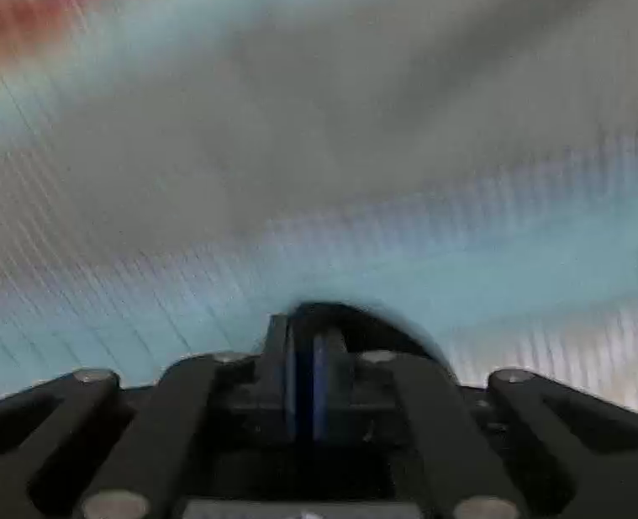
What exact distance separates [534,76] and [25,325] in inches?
13.57

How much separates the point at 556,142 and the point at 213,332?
19.1 cm

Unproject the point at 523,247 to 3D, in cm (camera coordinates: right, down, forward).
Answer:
(8.7, -0.4, 25.9)

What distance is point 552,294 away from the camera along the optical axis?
0.244m

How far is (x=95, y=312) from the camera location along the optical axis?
14.16 inches

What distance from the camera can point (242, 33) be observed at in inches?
15.12

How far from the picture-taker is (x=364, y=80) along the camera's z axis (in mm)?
331

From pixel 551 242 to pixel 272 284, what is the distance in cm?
13.5

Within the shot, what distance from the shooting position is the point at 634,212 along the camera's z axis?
0.239m

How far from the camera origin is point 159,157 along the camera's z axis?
38.3 cm

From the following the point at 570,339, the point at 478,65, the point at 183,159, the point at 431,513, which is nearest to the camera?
the point at 431,513

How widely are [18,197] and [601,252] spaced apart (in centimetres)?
39.7

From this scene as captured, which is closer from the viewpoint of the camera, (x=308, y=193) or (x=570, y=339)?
(x=570, y=339)

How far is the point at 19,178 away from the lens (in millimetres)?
442

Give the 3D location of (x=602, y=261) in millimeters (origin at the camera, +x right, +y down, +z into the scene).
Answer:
(116, 3, 239)

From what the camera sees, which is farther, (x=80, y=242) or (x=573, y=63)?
(x=80, y=242)

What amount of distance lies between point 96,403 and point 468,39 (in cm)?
27.9

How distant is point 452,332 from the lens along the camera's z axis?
257mm

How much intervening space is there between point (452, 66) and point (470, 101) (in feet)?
0.077

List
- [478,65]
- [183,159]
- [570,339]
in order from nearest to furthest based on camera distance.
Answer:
[570,339], [478,65], [183,159]

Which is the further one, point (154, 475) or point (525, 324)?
point (525, 324)

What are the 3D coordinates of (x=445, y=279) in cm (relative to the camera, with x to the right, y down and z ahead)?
(5.5, 0.9, 27.0)

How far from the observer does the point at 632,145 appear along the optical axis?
0.246m
